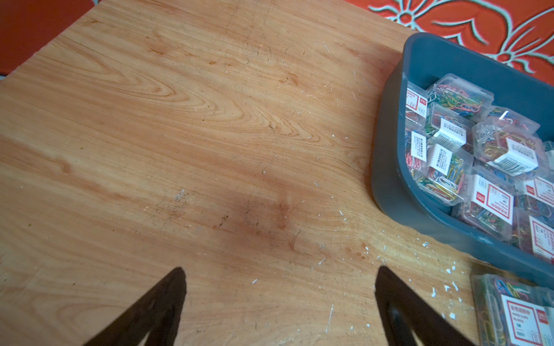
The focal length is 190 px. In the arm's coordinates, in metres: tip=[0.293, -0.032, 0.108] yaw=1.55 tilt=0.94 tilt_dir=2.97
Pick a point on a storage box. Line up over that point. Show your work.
Storage box: at (389, 167)
Going straight down, the gripper lands at: (260, 273)
Gap right in the image ≈ 0.110 m
Gap up in the image ≈ 0.081 m
Image right, in the arm's axes = (cos(yaw), sin(yaw)) = (cos(1.55), sin(1.55)) = (0.021, 1.000)
Image up, in the arm's axes = (-sin(yaw), cos(yaw)) = (-1.000, 0.021)
Move = gap right × image right + gap up × image up = 0.110 × (0.021, 1.000) + 0.081 × (-1.000, 0.021) = (-0.079, 0.112) m
Target = tip + move = (0.293, -0.032) + (-0.079, 0.112) = (0.214, 0.080) m
Length of the move = √((-0.079)² + 0.112²) = 0.137 m
Lined up to begin with (within 0.02 m)? 0.137 ≥ 0.02, so no
